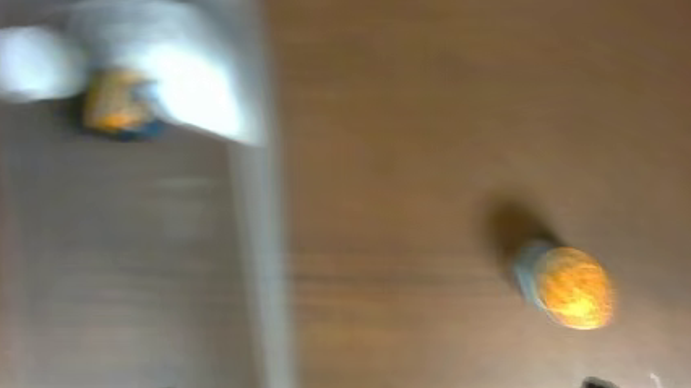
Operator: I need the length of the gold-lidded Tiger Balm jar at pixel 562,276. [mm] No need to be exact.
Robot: 72
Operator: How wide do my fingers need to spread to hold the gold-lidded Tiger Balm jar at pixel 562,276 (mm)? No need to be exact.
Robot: 42
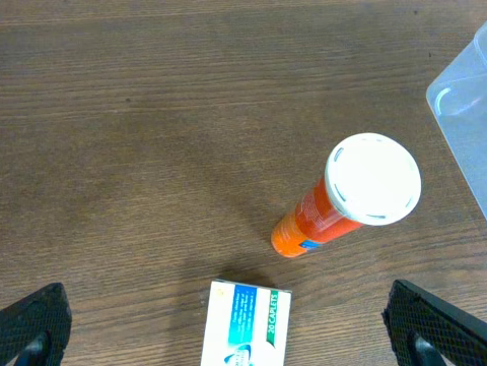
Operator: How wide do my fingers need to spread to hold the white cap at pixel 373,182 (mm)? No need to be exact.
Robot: 35
